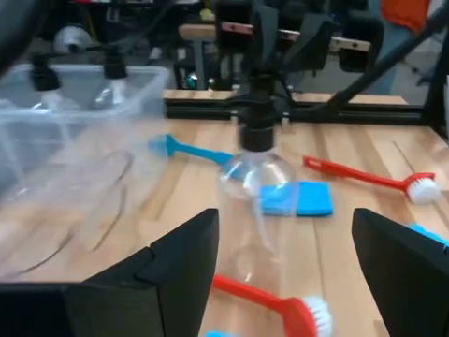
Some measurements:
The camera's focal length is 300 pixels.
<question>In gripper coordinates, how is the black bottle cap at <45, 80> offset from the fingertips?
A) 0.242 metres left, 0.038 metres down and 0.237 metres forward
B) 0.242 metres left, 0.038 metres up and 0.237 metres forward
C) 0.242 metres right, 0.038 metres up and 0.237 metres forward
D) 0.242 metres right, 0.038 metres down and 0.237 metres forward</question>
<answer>B) 0.242 metres left, 0.038 metres up and 0.237 metres forward</answer>
